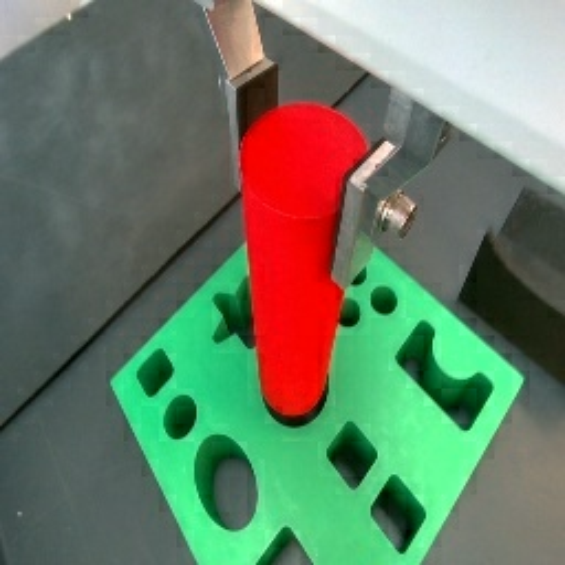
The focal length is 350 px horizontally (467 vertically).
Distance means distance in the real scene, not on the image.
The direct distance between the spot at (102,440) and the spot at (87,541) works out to 63mm.
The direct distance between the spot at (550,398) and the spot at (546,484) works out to 57mm.
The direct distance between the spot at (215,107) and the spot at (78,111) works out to 148mm.
